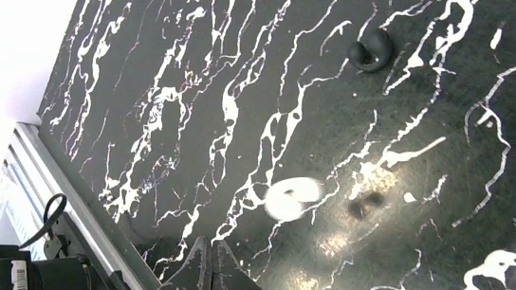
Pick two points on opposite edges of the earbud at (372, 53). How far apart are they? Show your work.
True size ≈ 2.1 cm
Opposite edges: (364, 40), (381, 67)
Size in the image = √((381 − 364)² + (67 − 40)²) = 32 px
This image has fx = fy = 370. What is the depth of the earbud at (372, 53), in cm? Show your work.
Depth = focal length × true size ÷ size in the image = 370 × 2.1 ÷ 32 = 24.3 cm
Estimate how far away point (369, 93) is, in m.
0.240
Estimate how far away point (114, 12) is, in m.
0.428
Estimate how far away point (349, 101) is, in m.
0.248
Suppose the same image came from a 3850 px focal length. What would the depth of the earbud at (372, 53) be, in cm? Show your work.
Depth = focal length × true size ÷ size in the image = 3850 × 2.1 ÷ 32 = 252.7 cm
